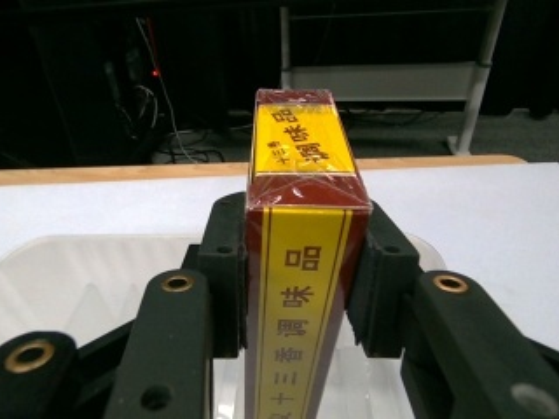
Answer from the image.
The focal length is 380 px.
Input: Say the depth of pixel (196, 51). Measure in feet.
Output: 5.3 ft
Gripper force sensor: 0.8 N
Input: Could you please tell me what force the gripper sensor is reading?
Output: The gripper force sensor reads 0.8 N.
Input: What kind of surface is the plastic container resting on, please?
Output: A white tabletop
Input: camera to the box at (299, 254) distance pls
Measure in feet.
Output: 0.3 ft
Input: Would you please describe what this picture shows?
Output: A black gripper is holding up a maroon and yellow box with Chinese characters on it, above a translucent plastic tray on a white tabletop.
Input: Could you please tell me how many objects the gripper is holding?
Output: Just one
